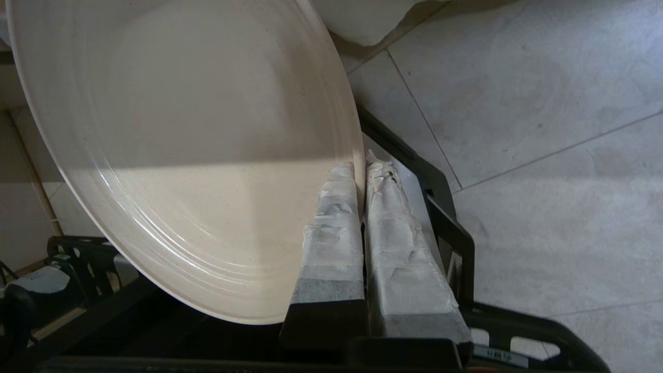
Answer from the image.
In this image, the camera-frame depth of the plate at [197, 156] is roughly 200 mm.
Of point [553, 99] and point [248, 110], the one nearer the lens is point [248, 110].
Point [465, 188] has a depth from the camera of 697 mm.
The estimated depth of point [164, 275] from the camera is 207 mm.
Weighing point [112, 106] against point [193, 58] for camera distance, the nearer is point [193, 58].
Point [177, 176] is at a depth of 209 mm.
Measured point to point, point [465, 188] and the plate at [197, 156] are 613 mm apart.
